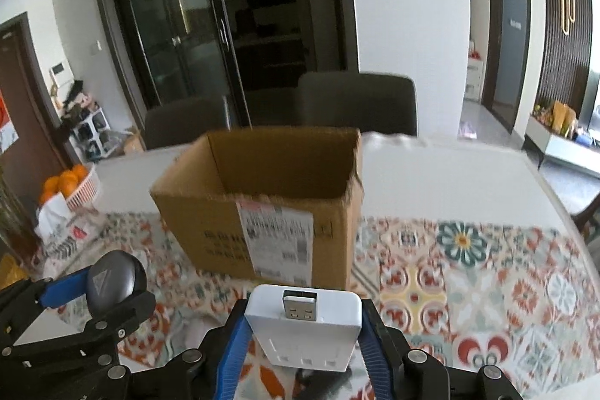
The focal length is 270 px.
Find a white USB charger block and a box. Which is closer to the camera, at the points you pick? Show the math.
White USB charger block: at (300, 327), depth ≈ 11.1 cm
Box: at (267, 204), depth ≈ 23.4 cm
Compare the depths: 11.1 < 23.4
Closer: white USB charger block
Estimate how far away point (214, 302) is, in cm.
35.1
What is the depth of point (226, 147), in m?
0.370
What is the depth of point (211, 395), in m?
0.064
